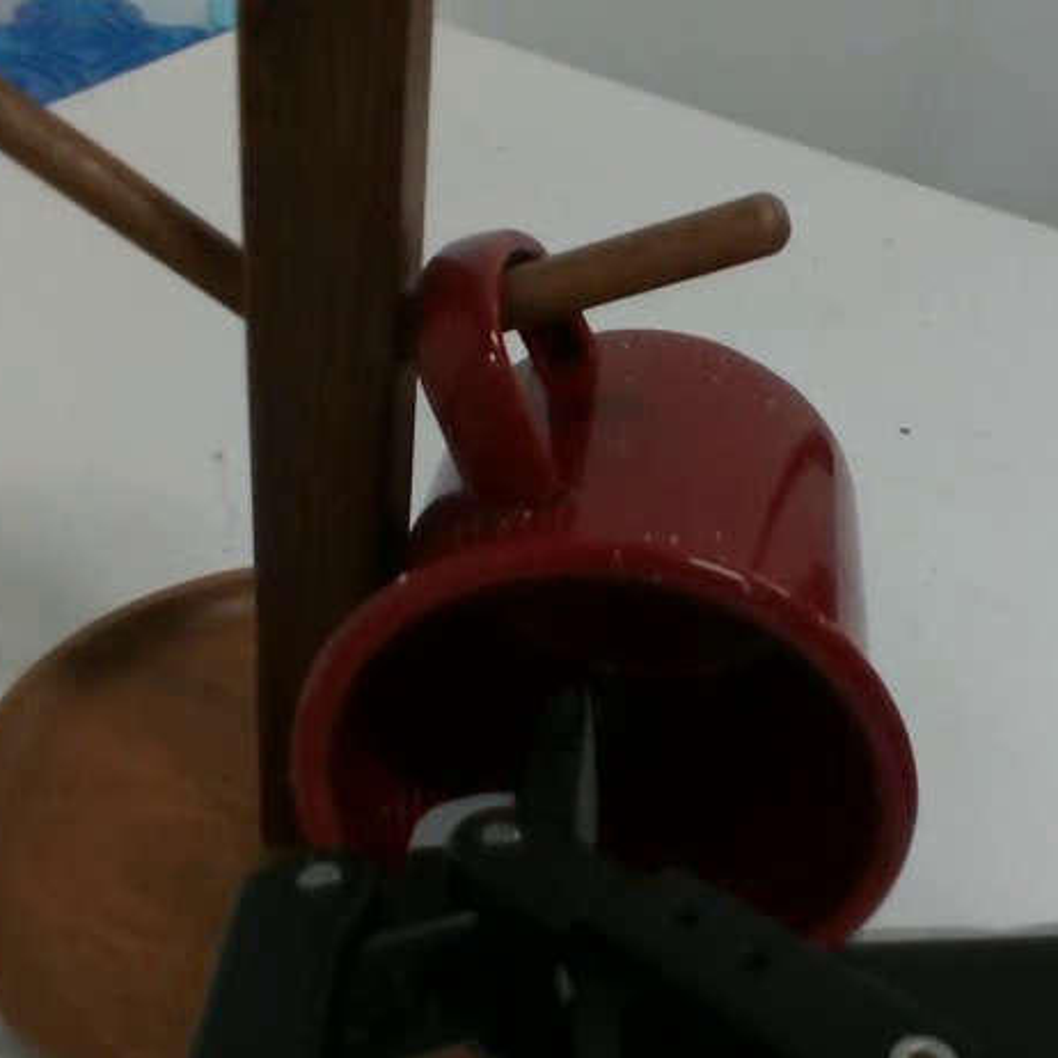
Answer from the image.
Work out how long the low peg at (651, 246) is. Give it in m. No need to be exact.
Answer:
roughly 0.04 metres
depth of the low peg at (651, 246)
Give it in m. No need to be exact.
Answer:
roughly 0.21 metres
